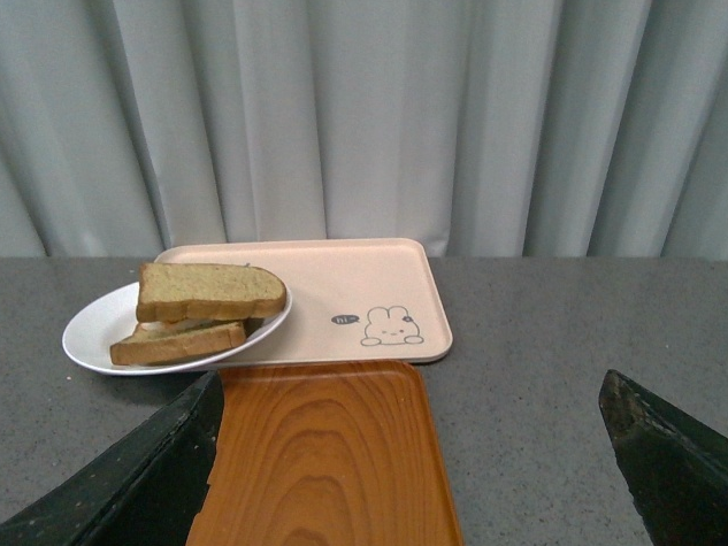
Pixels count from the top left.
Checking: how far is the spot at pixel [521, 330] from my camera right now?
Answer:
About 51.7 centimeters
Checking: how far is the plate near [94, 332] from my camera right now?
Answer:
About 47.9 centimeters
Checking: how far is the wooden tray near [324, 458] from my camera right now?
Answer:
About 36.8 centimeters
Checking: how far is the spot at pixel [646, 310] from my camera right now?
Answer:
About 54.7 centimeters
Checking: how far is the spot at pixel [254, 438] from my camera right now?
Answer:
About 38.6 centimeters
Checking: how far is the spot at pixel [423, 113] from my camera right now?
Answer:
About 58.2 centimeters
